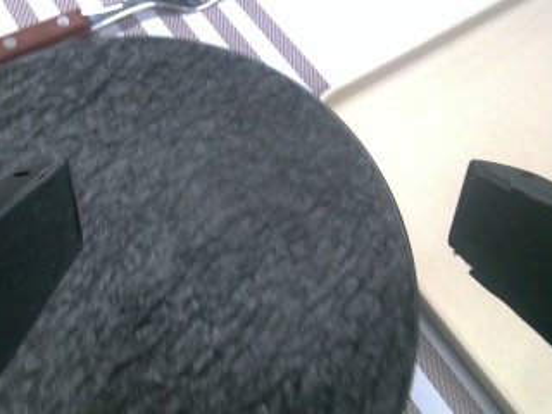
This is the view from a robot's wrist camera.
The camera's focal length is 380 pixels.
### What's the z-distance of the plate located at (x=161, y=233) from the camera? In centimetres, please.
15.0

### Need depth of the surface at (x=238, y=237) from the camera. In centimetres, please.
15.5

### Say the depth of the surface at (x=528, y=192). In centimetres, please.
7.5

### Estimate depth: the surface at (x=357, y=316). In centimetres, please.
14.7

